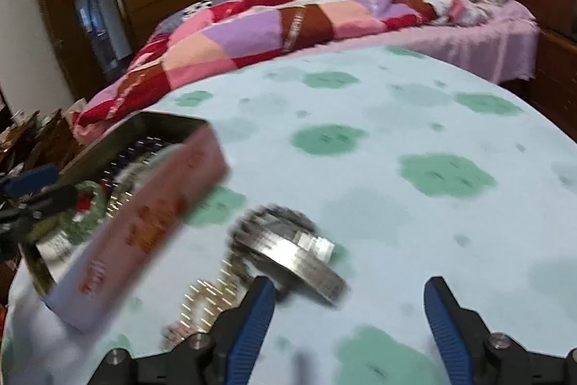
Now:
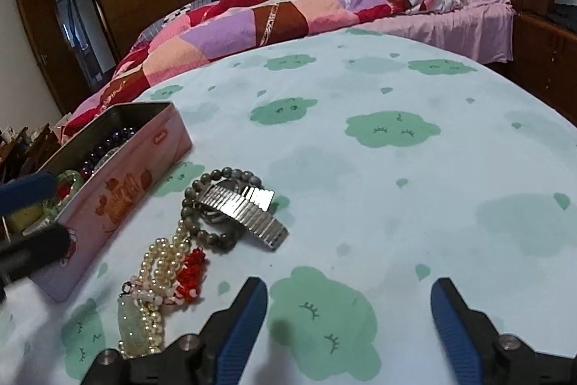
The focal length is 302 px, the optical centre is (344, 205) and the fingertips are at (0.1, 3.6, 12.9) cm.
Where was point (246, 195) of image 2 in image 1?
[300, 242]
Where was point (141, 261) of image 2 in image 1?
[180, 301]
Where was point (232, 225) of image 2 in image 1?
[288, 276]
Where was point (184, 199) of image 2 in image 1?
[229, 238]
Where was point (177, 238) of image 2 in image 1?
[222, 282]
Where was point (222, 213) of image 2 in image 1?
[276, 263]
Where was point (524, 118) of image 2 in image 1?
[569, 171]
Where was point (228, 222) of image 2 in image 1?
[284, 272]
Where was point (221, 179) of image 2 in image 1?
[270, 219]
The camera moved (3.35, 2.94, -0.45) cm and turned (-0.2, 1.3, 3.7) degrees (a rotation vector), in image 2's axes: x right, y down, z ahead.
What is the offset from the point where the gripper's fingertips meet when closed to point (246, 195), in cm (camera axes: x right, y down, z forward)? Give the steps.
Same point in image 1: (300, 242)
Lens distortion: too large to triangulate
Depth by eye ≈ 17.9 cm
Right of the camera ≈ -6.1 cm
Down from the camera ≈ -0.6 cm
From the fingertips = (right, down, depth) - fingertips = (-6.1, -0.6, 17.9) - (0.1, 3.6, 12.9) = (-6.2, -4.2, 5.0) cm
Between the fingers? no
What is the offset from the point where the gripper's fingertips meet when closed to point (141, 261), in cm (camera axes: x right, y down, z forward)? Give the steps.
Same point in image 1: (180, 301)
Lens distortion: too large to triangulate
Depth by eye ≈ 16.6 cm
Right of the camera ≈ -13.7 cm
Down from the camera ≈ 3.7 cm
From the fingertips = (right, down, depth) - fingertips = (-13.7, 3.7, 16.6) - (0.1, 3.6, 12.9) = (-13.8, 0.1, 3.7) cm
Between the fingers? no
